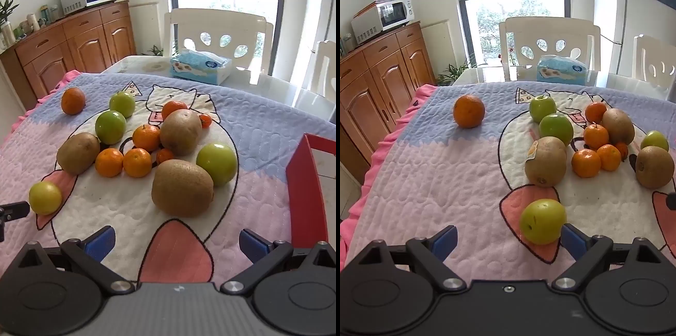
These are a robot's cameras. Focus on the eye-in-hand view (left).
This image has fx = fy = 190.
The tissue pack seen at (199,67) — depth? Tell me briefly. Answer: Depth: 39.8 centimetres.
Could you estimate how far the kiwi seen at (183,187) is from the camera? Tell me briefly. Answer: Roughly 18.0 centimetres.
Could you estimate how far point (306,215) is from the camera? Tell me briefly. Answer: I'd estimate 15.0 centimetres.
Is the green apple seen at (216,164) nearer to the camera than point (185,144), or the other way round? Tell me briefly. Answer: the green apple seen at (216,164)
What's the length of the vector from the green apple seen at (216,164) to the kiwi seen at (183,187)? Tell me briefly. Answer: roughly 4.9 centimetres
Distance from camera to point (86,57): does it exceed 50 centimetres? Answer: Yes.
